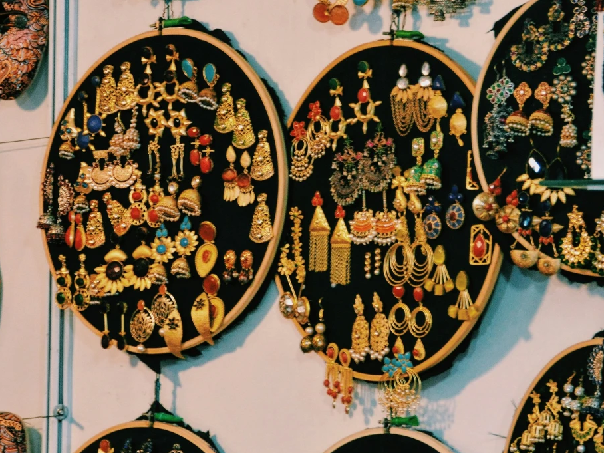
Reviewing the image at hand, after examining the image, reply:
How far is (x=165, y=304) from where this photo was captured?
2766 millimetres

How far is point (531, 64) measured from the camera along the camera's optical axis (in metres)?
2.33

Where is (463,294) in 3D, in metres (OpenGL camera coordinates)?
(0.24, -0.10, -2.39)

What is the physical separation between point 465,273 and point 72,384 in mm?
883

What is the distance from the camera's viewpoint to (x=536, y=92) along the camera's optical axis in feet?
7.61

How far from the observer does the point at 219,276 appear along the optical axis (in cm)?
270

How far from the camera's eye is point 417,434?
8.00ft

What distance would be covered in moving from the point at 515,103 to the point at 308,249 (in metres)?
0.44

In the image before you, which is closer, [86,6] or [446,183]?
[446,183]

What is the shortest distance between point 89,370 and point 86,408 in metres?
0.07

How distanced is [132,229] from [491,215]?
0.74 metres

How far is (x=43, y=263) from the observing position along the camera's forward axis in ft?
9.86

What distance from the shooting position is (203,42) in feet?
8.97

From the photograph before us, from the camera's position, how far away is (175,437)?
2746mm

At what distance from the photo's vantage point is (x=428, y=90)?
2.45m

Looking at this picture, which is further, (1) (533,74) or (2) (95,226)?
(2) (95,226)

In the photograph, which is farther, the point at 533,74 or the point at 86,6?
the point at 86,6

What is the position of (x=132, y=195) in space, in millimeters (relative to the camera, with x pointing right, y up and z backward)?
(-291, 53, -2806)

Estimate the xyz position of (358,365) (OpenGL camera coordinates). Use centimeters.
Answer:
(9, -22, -251)

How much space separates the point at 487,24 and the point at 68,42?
0.89 metres

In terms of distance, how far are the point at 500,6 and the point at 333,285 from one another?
51 cm
